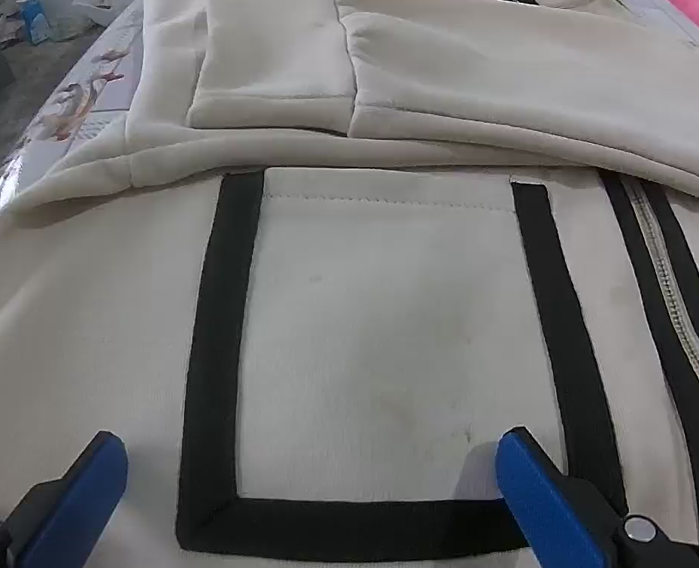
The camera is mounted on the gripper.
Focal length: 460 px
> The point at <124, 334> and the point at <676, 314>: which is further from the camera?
The point at <676, 314>
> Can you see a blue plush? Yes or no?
No
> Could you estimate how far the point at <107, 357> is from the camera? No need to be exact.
12 cm
